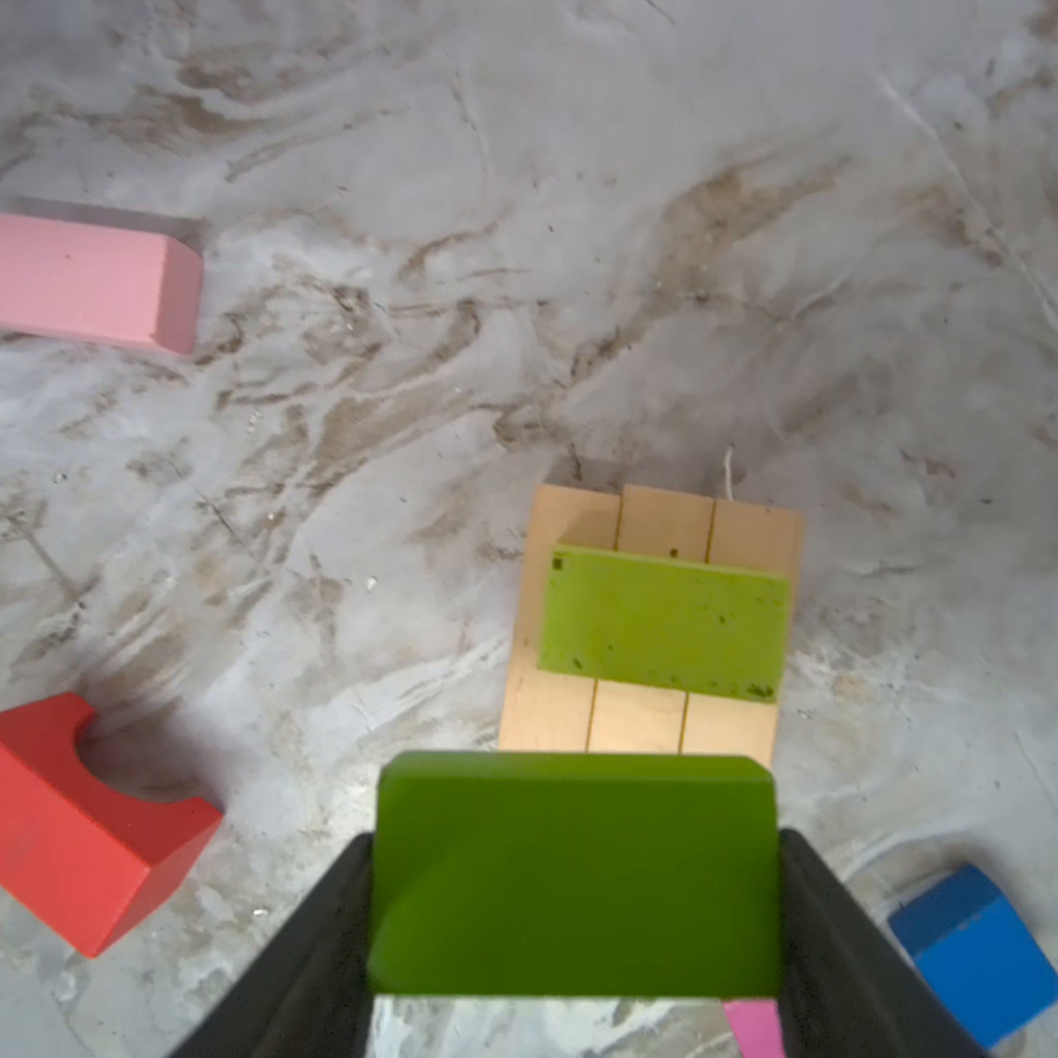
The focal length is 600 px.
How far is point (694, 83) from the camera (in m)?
0.176
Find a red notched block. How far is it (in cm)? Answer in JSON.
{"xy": [93, 853], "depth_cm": 15.3}
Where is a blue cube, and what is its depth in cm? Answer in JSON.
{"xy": [980, 960], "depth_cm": 15.7}
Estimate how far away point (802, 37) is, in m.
0.175
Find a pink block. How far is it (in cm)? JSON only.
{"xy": [52, 277], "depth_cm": 17.0}
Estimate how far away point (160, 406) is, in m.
0.184
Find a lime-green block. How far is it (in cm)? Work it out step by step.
Pixel: (563, 872)
Opposite edges: (373, 873), (777, 877)
Size in pixels = sqrt((777 - 373)^2 + (877 - 873)^2) = 404 px
Real size: about 5.8 cm
Distance from the camera = focal length * real size / size in pixels = 600 * 5.8 / 404 = 8.6 cm
